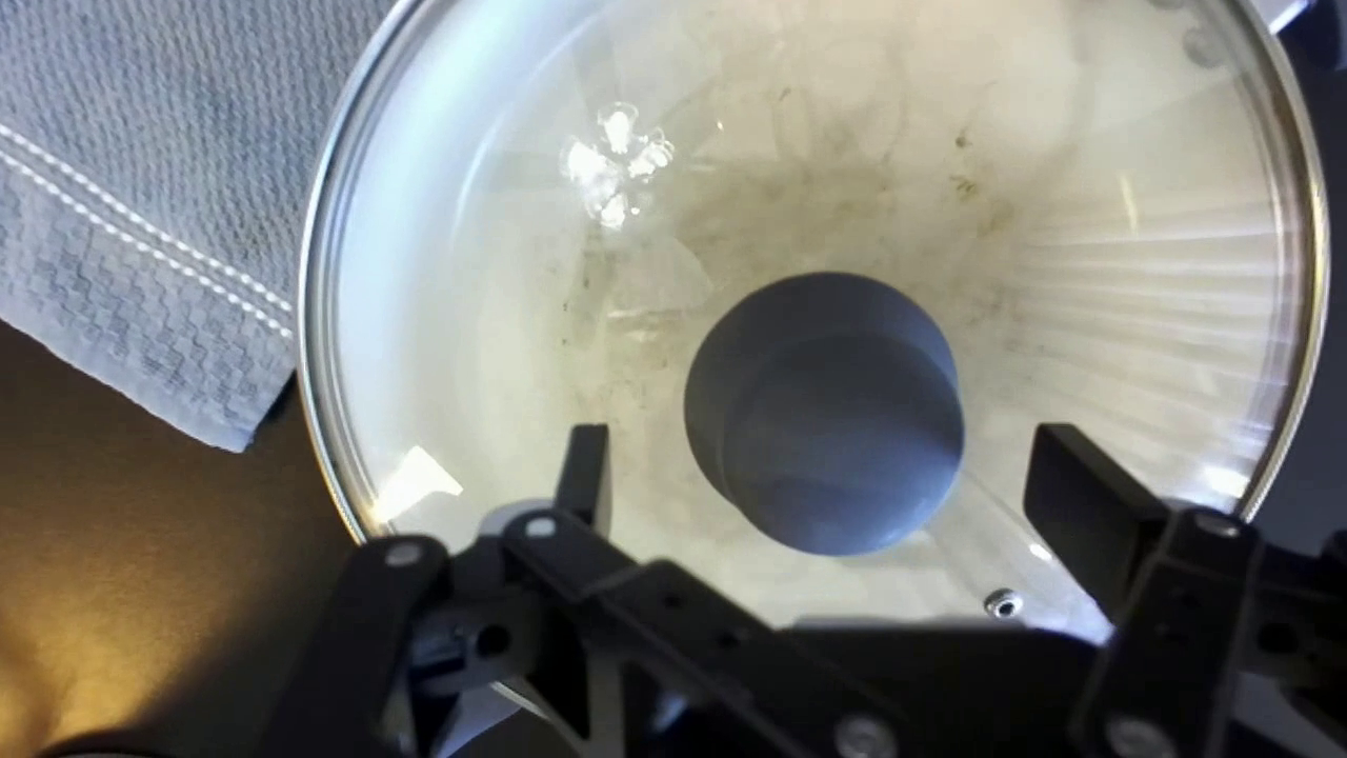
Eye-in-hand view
Which way, right or left, should you tell someone standing in front of the camera and facing it to turn so the towel seen at (199, 147) is straight ahead?
Answer:
right
Suppose a robot drags the towel seen at (199, 147) a little to the left. Relative to the image, is that away from the centre or toward the centre?
Answer:
away from the centre
